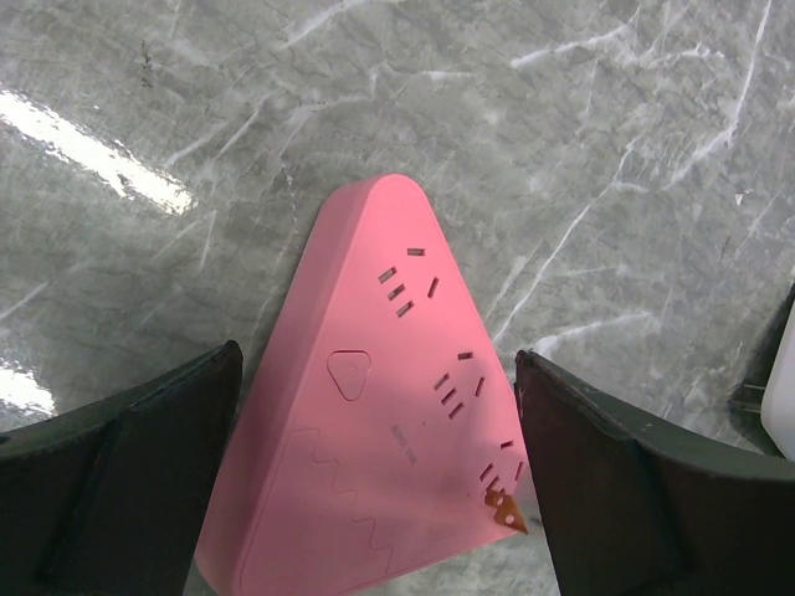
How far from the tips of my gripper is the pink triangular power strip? ~2.2 cm
